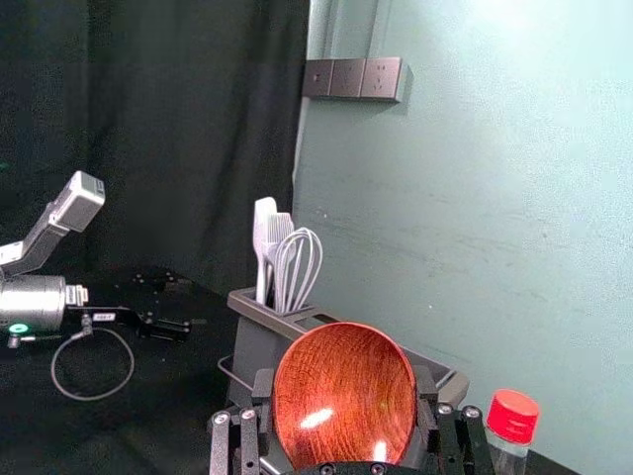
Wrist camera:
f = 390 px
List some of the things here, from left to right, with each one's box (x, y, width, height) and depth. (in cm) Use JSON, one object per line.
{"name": "gray utensil holder", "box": [219, 288, 250, 119], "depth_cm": 38.1}
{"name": "white spatula", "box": [253, 197, 24, 108], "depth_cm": 41.8}
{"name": "gray power outlet", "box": [303, 59, 31, 38], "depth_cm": 94.4}
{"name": "gray power outlet", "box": [329, 58, 37, 40], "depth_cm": 89.4}
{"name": "gray power outlet", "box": [361, 57, 46, 45], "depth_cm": 84.1}
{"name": "bottle with red cap", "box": [487, 389, 53, 86], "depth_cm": 25.1}

